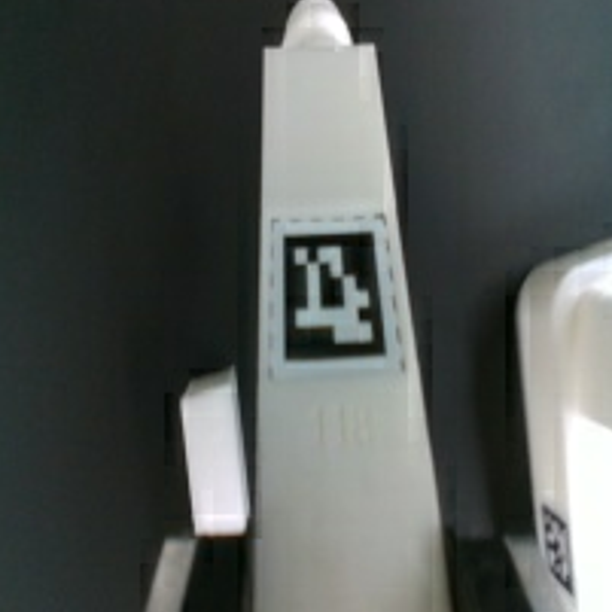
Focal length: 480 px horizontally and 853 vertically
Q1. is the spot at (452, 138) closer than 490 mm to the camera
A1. Yep.

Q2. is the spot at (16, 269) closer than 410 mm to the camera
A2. Yep.

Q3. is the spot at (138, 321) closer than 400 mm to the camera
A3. Yep.

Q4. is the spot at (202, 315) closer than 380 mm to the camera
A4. Yep.

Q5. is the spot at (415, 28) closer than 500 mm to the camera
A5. Yep.

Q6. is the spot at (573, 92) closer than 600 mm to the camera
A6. Yep.

